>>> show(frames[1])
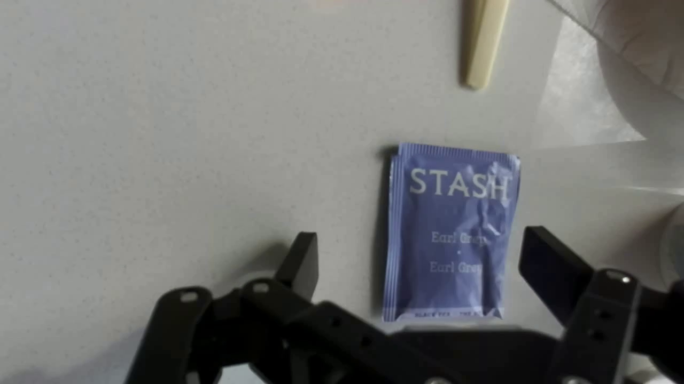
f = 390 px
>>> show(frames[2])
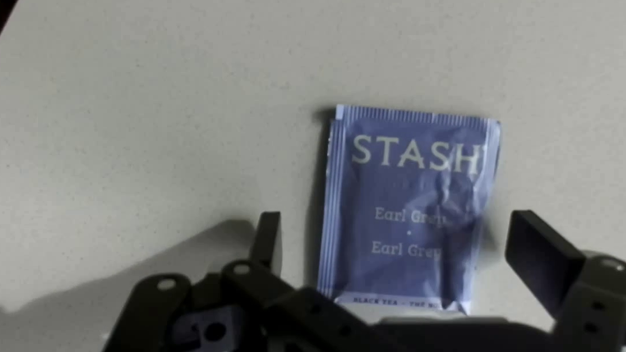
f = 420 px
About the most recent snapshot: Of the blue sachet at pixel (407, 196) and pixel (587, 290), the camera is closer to pixel (587, 290).
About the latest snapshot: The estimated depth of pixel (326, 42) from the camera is 15.9 centimetres.
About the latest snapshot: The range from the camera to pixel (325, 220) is 16.2 centimetres.
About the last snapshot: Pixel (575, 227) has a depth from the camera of 16.6 centimetres.
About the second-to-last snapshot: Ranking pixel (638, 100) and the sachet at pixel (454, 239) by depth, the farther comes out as pixel (638, 100).
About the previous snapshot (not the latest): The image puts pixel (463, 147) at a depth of 17.9 centimetres.
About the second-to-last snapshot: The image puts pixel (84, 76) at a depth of 13.4 centimetres.
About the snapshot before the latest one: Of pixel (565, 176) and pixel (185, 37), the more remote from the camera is pixel (565, 176).
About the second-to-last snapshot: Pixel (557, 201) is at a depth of 19.5 centimetres.
